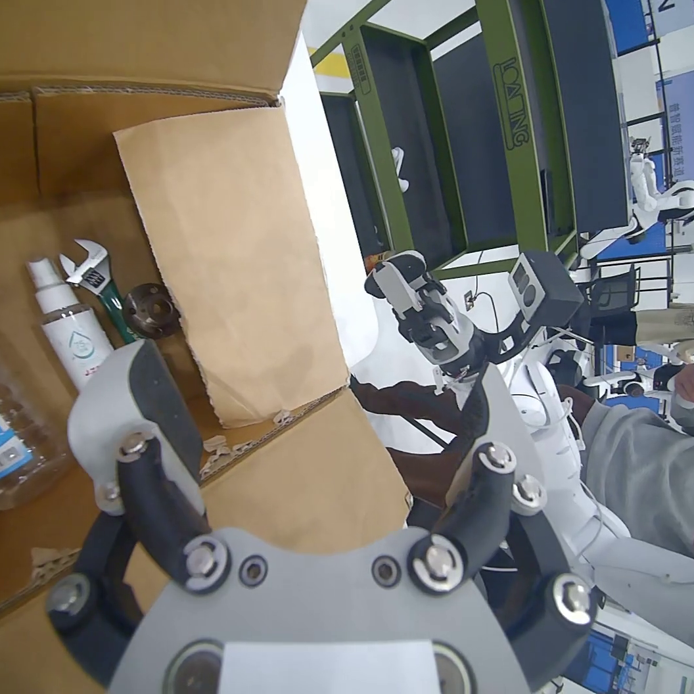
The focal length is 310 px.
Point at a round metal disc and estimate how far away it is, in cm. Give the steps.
Pixel: (148, 309)
Edge pixels: (136, 286), (162, 338)
Span in pixels = sqrt((162 - 136)^2 + (338 - 286)^2) = 58 px
Physical span: about 5.5 cm
Distance from the camera = focal length * physical span / span in pixels = 310 * 5.5 / 58 = 29.4 cm
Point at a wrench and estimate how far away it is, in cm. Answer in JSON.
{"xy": [91, 267], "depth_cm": 27.8}
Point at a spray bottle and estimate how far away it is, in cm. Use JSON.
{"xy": [71, 328], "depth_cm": 24.8}
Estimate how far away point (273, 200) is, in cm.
23.7
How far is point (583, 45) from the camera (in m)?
0.765
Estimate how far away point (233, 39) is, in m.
0.172
